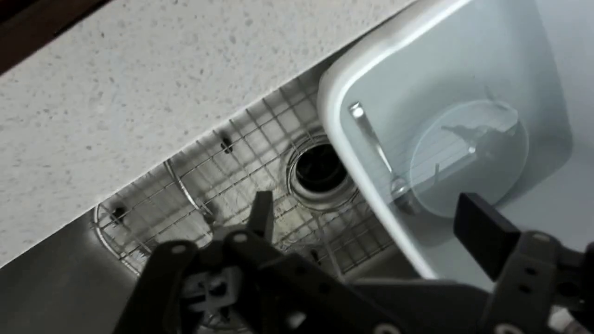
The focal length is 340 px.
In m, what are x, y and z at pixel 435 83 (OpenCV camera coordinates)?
(0.189, -0.119, 0.475)

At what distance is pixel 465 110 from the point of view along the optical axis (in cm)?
50.1

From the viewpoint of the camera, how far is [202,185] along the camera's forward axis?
0.508 m

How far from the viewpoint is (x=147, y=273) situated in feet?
0.316

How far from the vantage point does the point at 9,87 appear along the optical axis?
0.691 feet

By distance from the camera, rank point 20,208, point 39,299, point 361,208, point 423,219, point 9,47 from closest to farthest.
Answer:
1. point 9,47
2. point 20,208
3. point 39,299
4. point 423,219
5. point 361,208

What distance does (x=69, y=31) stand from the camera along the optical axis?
0.205m

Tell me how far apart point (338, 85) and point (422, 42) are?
0.228 metres

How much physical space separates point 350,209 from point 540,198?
0.279 m

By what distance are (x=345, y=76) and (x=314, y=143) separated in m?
0.231

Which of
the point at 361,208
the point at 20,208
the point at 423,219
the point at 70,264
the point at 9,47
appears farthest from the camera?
the point at 361,208

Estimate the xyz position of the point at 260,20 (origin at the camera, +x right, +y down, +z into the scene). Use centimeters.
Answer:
(-2.6, -9.7, 22.3)

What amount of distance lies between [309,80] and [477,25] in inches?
9.14

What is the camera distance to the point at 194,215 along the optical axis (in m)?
0.526

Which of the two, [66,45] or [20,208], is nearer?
[66,45]

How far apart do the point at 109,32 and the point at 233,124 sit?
272 millimetres

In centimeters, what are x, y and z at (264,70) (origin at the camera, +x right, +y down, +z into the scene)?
(-2.4, -6.8, 23.4)

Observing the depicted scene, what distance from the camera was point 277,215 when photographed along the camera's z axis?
558 mm

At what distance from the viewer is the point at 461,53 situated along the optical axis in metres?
0.464

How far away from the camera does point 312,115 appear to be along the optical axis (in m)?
0.497

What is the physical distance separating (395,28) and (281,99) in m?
0.245

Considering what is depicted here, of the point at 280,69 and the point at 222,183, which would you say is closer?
the point at 280,69

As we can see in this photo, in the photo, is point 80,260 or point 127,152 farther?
point 80,260
